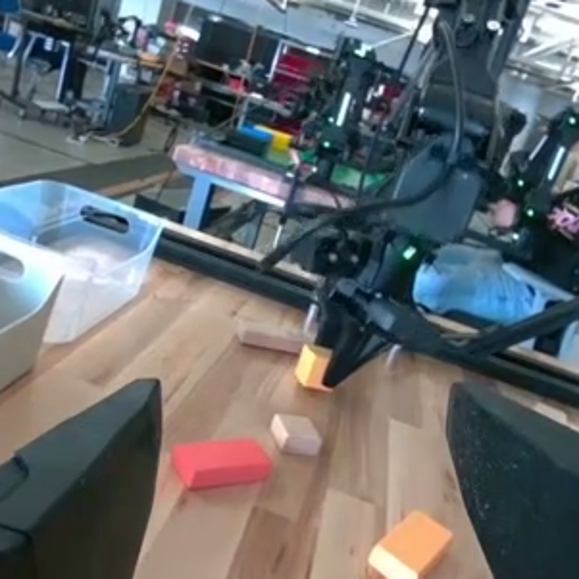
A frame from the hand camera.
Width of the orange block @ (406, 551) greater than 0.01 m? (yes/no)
yes

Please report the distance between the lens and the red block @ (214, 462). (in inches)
Depth: 15.5 in.

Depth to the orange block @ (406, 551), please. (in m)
It's 0.368 m away.

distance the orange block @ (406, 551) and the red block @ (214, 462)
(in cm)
approx 12.7 cm

